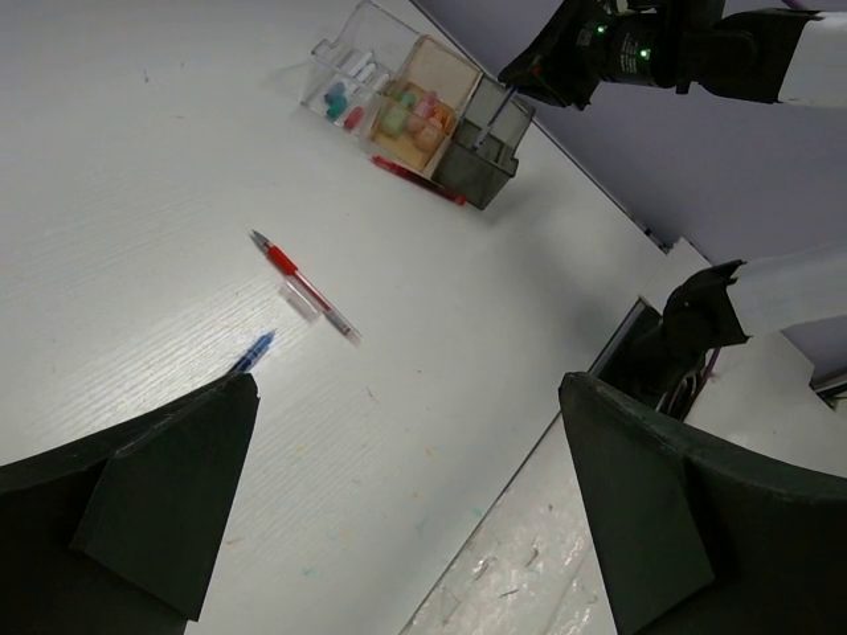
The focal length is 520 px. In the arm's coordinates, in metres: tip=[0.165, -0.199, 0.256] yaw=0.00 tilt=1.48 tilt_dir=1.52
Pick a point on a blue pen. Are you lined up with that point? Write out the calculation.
Blue pen: pixel (260, 347)
Spot straight below the gripper: (262, 538)
Offset right in the image ~ -0.025 m
Offset up in the image ~ 0.140 m
Image right, in the arm's axes = (cos(yaw), sin(yaw)) = (cos(0.00), sin(0.00)) = (1.000, 0.000)
Image up, in the arm's axes = (-sin(yaw), cos(yaw)) = (0.000, 1.000)
Move = offset right * image right + offset up * image up = -0.025 * (1.000, 0.000) + 0.140 * (0.000, 1.000) = (-0.025, 0.140) m
New position = tip + move = (0.165, -0.199) + (-0.025, 0.140) = (0.140, -0.059) m
Distance to move = sqrt((-0.025)**2 + 0.140**2) = 0.142 m
Lined up (within 0.02 m)? 0.142 >= 0.02, so no
